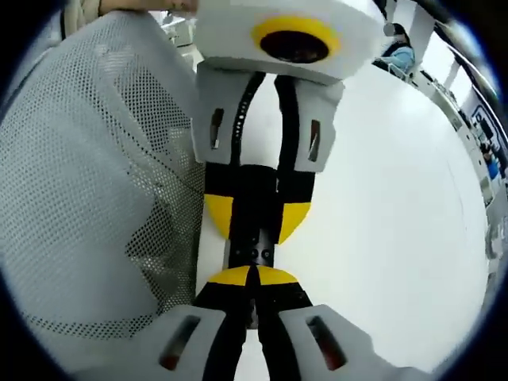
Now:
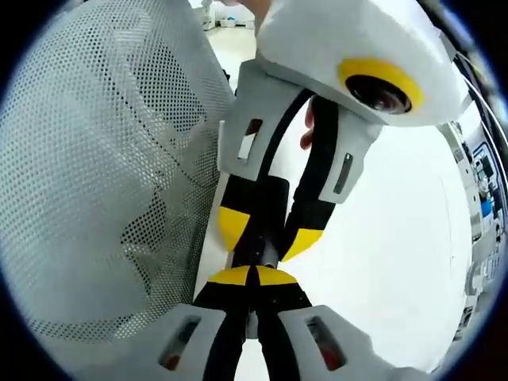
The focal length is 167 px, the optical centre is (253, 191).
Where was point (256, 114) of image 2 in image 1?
[217, 105]
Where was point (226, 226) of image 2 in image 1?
[215, 212]
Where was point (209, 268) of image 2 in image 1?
[207, 264]
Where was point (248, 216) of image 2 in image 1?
[231, 198]
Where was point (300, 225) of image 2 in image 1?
[284, 200]
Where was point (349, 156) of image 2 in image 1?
[316, 122]
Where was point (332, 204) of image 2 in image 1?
[311, 173]
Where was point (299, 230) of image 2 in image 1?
[285, 205]
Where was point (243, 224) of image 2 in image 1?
[229, 207]
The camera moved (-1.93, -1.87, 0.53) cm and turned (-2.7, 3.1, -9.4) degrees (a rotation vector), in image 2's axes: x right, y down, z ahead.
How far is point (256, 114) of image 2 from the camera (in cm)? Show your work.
In image 1: (217, 105)
Lens distortion: too large to triangulate
Depth by eye ~ 8.0 cm
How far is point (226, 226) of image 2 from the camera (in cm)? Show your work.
In image 1: (215, 212)
Lens distortion: small
Corrected for the turn = (215, 212) rotated by (2.7, -3.1, 9.4) degrees = (203, 197)
Shift in y = 197 - 226 = -29 px
Pixels from centre = 197 - 191 = 6 px
Depth = (focal length * move down - pixels from centre * move ahead) / shift = (167 * (-1.87) - 6 * 0.53) / (-29) = (-312.29 - 3.18) / (-29) = -315.47 / (-29) = 10.9 cm
